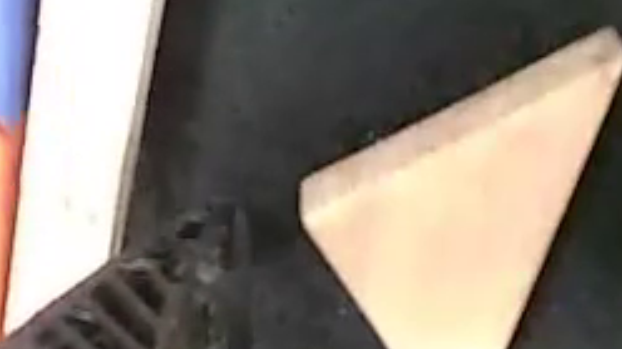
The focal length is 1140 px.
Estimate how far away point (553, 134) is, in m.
0.110
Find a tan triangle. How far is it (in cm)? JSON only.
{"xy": [475, 219], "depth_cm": 11.5}
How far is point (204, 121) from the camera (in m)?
0.114
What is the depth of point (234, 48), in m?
0.110
